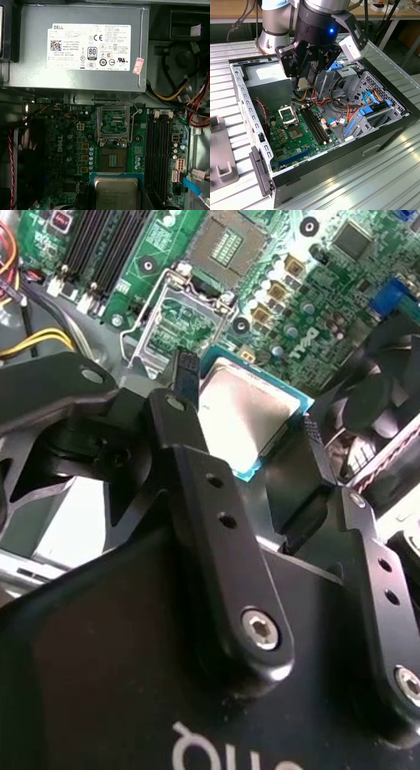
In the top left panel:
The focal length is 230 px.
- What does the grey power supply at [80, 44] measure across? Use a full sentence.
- The span of the grey power supply at [80, 44] from edge to edge is 7.8 centimetres.
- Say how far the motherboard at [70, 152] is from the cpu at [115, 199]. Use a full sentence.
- As the crow flies, the motherboard at [70, 152] to the cpu at [115, 199] is 20.9 centimetres.
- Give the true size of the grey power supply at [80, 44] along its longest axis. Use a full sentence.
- Based on the photo, the length of the grey power supply at [80, 44] is estimated at 11.8 centimetres.
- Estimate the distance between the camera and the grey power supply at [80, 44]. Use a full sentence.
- Relative to the camera, the grey power supply at [80, 44] sits at a depth of 20.9 centimetres.
